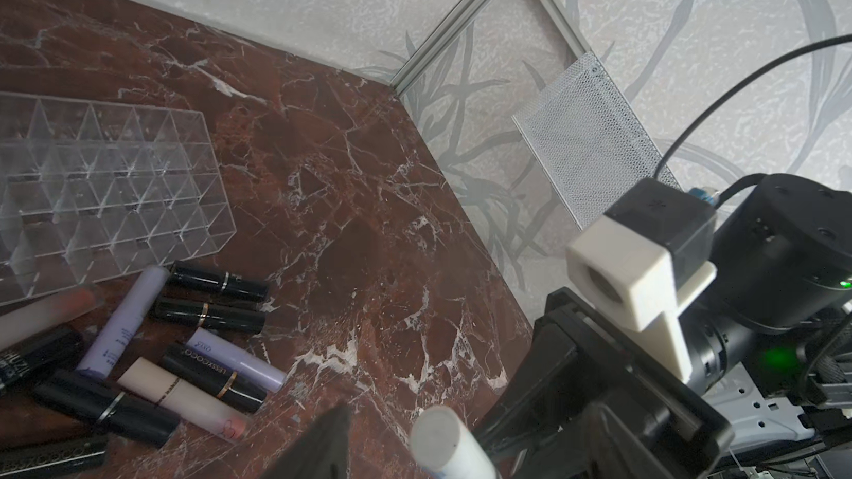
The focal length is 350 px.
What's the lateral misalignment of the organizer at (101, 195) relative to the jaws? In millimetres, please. Left 276 mm.
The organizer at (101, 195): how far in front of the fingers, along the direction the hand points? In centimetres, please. Approximately 18.3 cm.
